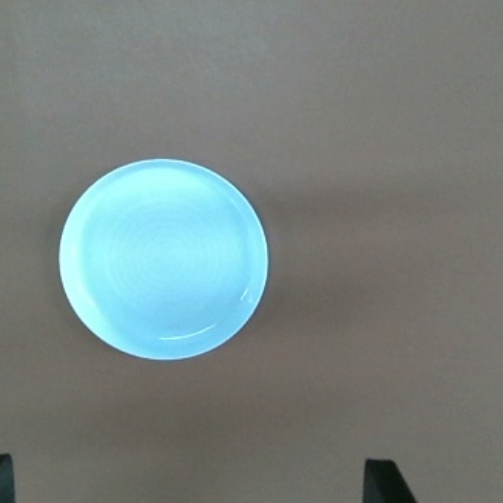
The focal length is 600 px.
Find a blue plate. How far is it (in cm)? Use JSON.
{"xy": [162, 252], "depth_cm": 54.5}
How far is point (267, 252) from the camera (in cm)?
53.8
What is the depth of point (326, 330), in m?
0.575
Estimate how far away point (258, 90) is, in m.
0.518
